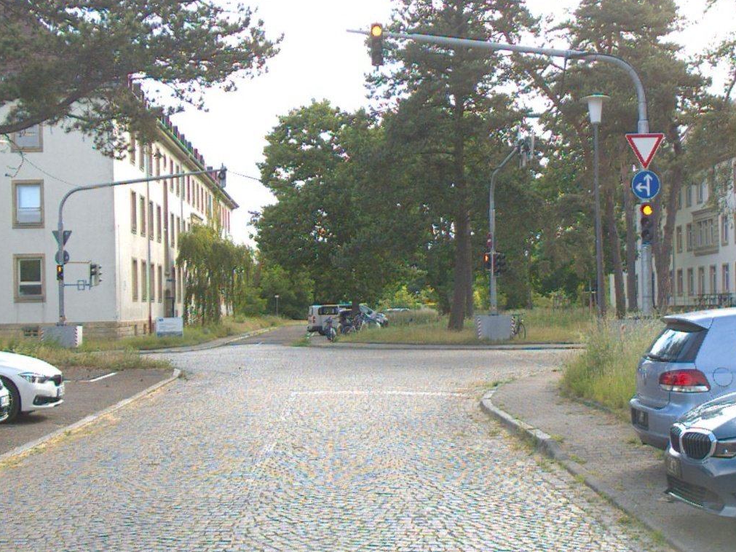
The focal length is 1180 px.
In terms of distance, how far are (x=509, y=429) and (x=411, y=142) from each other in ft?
130

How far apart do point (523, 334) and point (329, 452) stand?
1524 inches

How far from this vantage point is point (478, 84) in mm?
53796

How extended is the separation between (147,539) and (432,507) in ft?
7.50

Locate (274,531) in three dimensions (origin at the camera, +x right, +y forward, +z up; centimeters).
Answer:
(-65, 820, -170)

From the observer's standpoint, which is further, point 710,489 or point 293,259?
point 293,259

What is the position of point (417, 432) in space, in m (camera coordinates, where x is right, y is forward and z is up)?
(0.63, 14.81, -1.88)

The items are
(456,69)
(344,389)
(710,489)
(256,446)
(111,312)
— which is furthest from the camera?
(111,312)

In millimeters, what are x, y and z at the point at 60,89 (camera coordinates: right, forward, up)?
(-8311, 32063, 4807)

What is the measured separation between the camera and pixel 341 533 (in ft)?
26.7

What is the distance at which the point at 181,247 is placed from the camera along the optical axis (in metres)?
76.7

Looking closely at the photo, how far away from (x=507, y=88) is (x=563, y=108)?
958 centimetres

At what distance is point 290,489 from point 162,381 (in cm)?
1726

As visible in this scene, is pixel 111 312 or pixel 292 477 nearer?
pixel 292 477

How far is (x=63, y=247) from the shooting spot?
57803 millimetres

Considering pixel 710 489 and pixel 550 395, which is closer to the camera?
pixel 710 489

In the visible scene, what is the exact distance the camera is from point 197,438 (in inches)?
571

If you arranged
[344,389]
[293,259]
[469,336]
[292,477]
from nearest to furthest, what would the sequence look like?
[292,477], [344,389], [469,336], [293,259]

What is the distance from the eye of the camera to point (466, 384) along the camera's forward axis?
79.6 feet

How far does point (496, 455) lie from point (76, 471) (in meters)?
4.39

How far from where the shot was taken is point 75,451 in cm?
1404

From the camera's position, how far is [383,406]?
62.3ft

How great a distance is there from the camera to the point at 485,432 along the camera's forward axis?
597 inches
